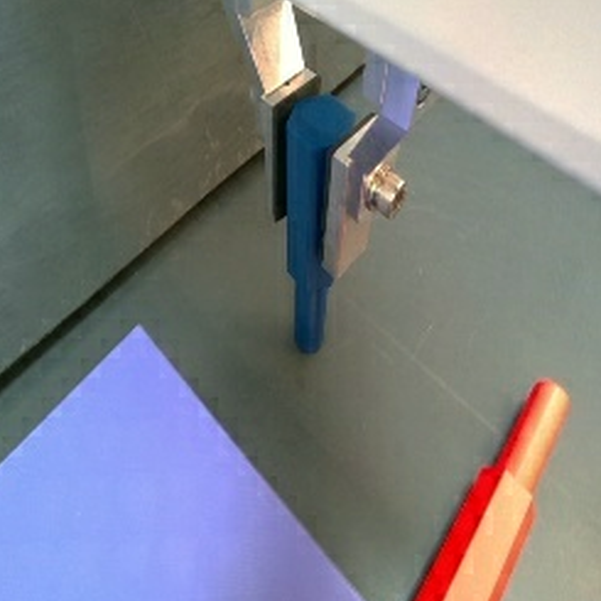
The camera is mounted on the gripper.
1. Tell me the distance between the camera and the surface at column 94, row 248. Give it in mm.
It's 203 mm away.
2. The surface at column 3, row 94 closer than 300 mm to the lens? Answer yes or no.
Yes.
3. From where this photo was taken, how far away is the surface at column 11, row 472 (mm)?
114 mm, roughly.
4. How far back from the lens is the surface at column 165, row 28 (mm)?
Somewhere near 222 mm.
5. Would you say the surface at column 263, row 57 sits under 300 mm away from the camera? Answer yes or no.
Yes.
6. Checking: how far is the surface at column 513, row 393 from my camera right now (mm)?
191 mm from the camera.
